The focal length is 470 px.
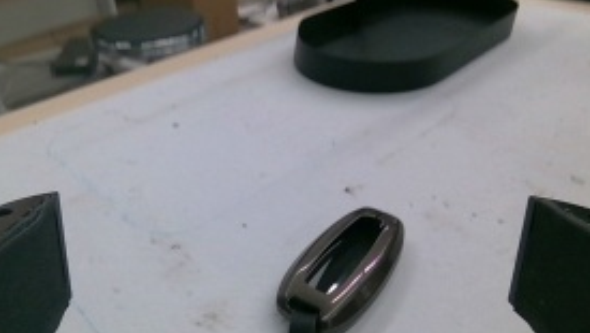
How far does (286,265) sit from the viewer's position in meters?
0.249

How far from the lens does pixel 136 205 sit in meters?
0.287

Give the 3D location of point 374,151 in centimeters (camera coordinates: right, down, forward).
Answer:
(5.6, -1.0, 34.6)

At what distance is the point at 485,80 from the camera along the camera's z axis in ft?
1.488

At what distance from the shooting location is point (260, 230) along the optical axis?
10.69 inches

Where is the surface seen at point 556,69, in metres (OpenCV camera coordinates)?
(0.247, -0.091, 0.477)

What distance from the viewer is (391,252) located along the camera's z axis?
23.9 cm

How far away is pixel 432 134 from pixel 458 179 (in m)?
0.060

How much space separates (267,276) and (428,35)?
0.414m

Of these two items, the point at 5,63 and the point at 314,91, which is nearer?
the point at 314,91

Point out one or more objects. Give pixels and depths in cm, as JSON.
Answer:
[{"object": "key fob", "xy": [342, 271], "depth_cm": 22.4}]

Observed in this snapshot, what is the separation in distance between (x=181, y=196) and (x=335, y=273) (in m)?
0.124

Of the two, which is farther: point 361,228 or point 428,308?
point 361,228

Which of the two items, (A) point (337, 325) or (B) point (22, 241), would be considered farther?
(A) point (337, 325)

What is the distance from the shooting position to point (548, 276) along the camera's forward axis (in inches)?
3.62

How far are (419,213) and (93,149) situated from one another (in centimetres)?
23.9

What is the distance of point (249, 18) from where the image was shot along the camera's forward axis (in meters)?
2.607

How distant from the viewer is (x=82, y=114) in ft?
1.287
